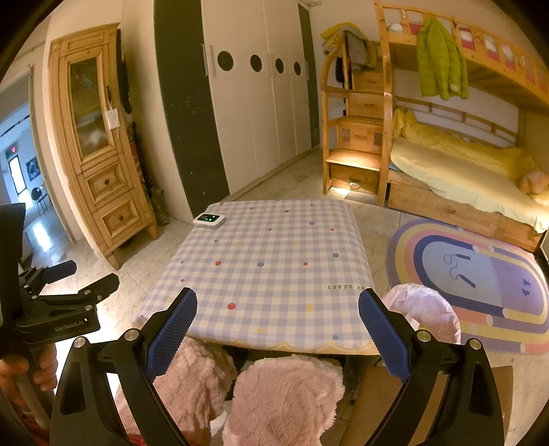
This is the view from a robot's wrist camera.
[request] what is distance of the spot at 320,254 to the camera
In inches, please. A rough figure will do.
[reply] 18in
[request] For the spot at 298,211 and the spot at 231,125, which is farther from the camera?
[reply] the spot at 231,125
[request] Do you have the pink-white bag in sight? (Y/N)
[reply] Y
[request] distance from the spot at 288,189 to the blue checked cloth at 271,268? In inches, please. A rough figure will do. (Use "None" if it's out of view.)
[reply] 55in
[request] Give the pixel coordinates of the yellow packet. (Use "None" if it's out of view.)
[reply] None
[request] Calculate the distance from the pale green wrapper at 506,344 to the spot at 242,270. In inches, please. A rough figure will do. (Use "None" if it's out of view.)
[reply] None
